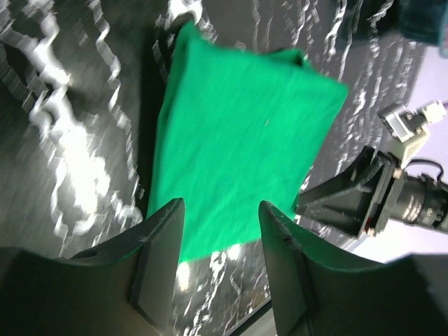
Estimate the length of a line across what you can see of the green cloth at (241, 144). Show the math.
Physical size ≈ 19.6 cm
Edge pixels: (215, 250), (264, 54)
Size in the image = √((264 - 215)² + (250 - 54)²) = 202 px
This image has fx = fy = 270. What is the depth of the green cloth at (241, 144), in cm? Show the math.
Depth = focal length · physical size / size in the image = 270 · 19.6 / 202 = 26.2 cm
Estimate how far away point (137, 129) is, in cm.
21.2
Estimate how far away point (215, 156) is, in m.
0.240
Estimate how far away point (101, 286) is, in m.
0.052
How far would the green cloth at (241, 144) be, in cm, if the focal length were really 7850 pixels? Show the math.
Depth = focal length · physical size / size in the image = 7850 · 19.6 / 202 = 761.7 cm
